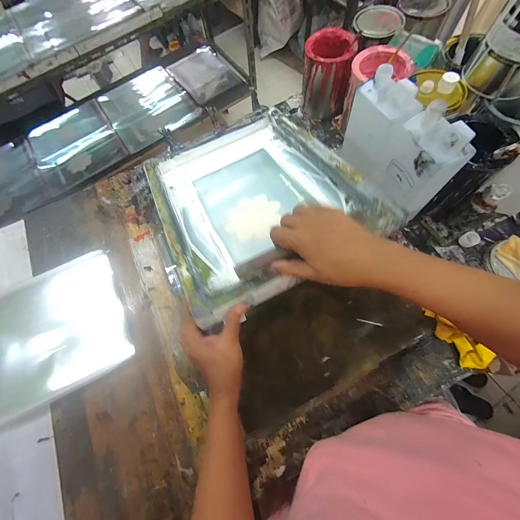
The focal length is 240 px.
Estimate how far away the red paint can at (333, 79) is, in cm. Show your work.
Edges: (337, 27), (313, 120)
True span ≈ 23.2 cm
Span in the image = sqrt((337 - 313)^2 + (120 - 27)^2) = 96 px
Distance = focal length * true span / span in the image = 240 * 23.2 / 96 = 58.0 cm
